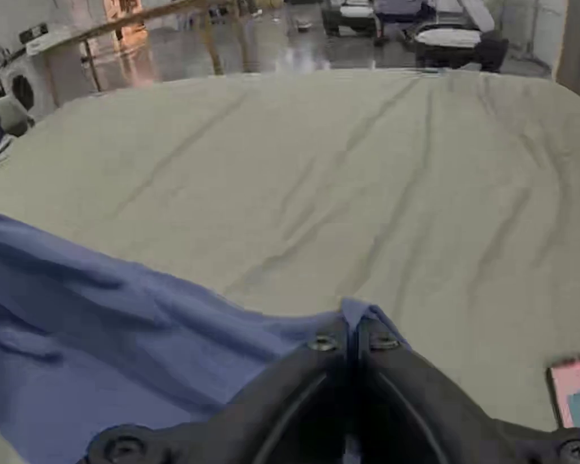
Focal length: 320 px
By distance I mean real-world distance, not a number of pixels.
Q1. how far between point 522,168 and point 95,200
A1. 749 millimetres

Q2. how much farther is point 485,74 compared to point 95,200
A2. Roughly 225 millimetres farther from the camera.

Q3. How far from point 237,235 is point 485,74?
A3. About 877 millimetres apart.

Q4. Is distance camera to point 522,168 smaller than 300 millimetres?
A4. no

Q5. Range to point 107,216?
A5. It's 494 millimetres away.

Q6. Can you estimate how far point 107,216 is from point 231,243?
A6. Around 251 millimetres, point to point.

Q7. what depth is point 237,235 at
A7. The depth is 418 millimetres.

